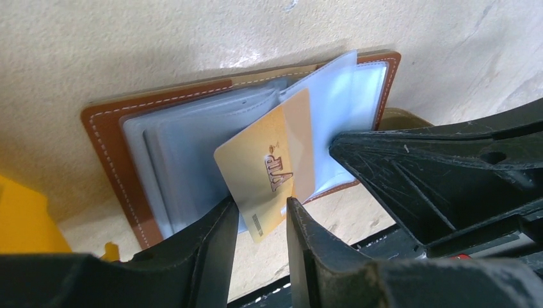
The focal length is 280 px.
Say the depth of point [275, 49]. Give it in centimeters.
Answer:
approximately 12.3 cm
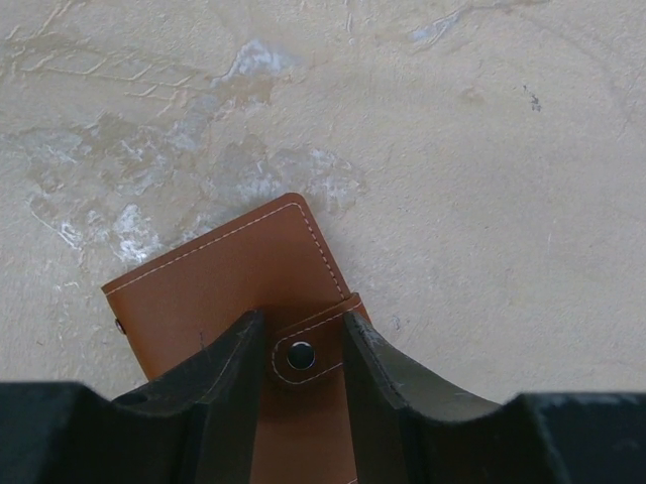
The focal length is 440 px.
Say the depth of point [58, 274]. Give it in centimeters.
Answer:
approximately 15.9 cm
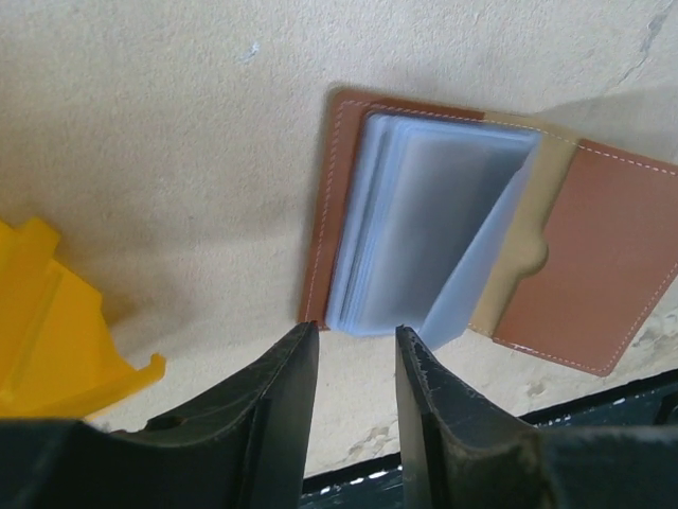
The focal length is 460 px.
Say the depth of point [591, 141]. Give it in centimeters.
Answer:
approximately 17.8 cm
